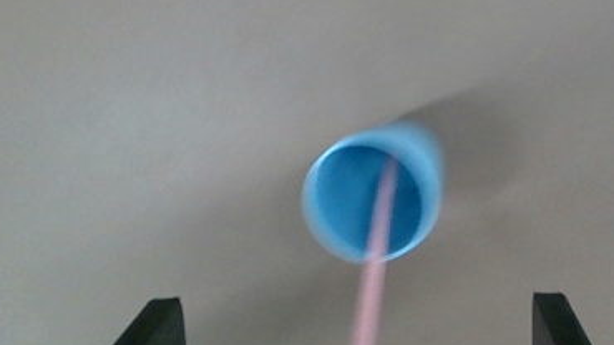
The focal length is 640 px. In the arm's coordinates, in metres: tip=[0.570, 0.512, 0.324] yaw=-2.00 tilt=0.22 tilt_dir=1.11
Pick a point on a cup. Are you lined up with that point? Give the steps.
Cup: pixel (332, 194)
Going straight down, the gripper lands at: (478, 110)
Error right in the image ≈ -0.094 m
Error up in the image ≈ -0.052 m
Image right, in the arm's axes = (cos(yaw), sin(yaw)) = (cos(-2.00), sin(-2.00)) = (-0.416, -0.909)
Image up, in the arm's axes = (-sin(yaw), cos(yaw)) = (0.909, -0.416)
Move = error right * image right + error up * image up = -0.094 * (-0.416, -0.909) + (-0.052) * (0.909, -0.416) = (-0.008, 0.107) m
New position = tip + move = (0.570, 0.512) + (-0.008, 0.107) = (0.562, 0.619) m
Distance to move = sqrt((-0.008)^2 + 0.107^2) = 0.107 m
Lined up (within 0.02 m)? 0.107 >= 0.02, so no
